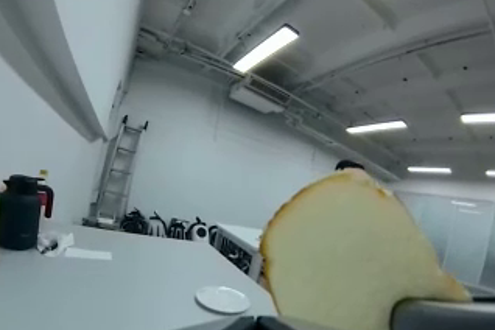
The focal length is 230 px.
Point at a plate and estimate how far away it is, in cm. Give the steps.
Location: (221, 299)
Opposite edges: (194, 298), (249, 303)
Apparent span = √((249 - 194)² + (303 - 298)²) = 55 px
Physical span ≈ 15.1 cm
Depth = focal length × physical span / apparent span = 230 × 15.1 / 55 = 63.1 cm
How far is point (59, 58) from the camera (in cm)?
76.0
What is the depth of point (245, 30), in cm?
252.4
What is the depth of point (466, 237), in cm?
467.7
